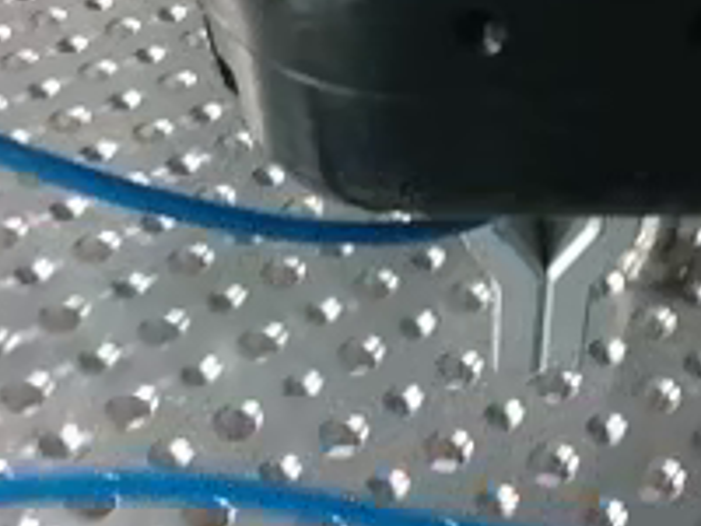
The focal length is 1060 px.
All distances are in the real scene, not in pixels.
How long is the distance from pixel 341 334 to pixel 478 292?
3.1cm

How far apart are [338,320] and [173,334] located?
0.033 m

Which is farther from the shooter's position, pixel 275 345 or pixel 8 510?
pixel 275 345

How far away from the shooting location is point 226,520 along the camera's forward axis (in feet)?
0.622

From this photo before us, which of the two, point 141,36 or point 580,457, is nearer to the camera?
point 580,457

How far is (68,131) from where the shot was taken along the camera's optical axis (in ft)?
0.869

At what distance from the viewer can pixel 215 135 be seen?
0.260 m

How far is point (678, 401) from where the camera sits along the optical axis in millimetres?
208

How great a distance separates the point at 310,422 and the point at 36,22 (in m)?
0.151

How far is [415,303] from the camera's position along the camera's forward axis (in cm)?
22.5

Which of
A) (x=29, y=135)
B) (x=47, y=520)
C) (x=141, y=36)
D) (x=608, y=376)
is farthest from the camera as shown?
(x=141, y=36)

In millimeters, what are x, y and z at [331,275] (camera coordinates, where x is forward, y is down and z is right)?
(230, 3, -4)

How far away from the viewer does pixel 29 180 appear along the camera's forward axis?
25.0 centimetres

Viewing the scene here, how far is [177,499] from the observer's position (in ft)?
0.630

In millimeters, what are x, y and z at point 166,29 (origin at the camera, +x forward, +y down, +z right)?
(291, -62, -49)

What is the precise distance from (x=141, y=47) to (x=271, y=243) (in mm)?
80

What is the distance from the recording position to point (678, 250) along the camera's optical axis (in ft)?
0.775

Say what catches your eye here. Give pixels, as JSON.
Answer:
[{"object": "blue cable", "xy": [57, 170]}]
